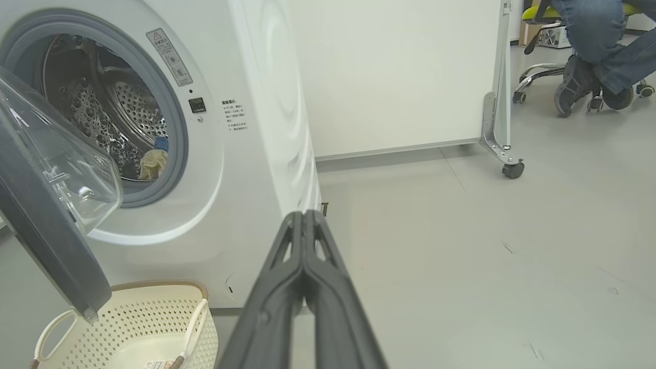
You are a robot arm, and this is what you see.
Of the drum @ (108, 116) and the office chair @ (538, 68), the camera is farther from the office chair.
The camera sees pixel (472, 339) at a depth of 57.4 centimetres.
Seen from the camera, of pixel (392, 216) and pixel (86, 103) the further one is pixel (392, 216).
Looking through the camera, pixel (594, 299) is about 60.7 centimetres away.
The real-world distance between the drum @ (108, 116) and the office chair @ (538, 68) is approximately 190.3 centimetres.
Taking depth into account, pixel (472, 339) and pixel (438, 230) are 30.8 centimetres apart.
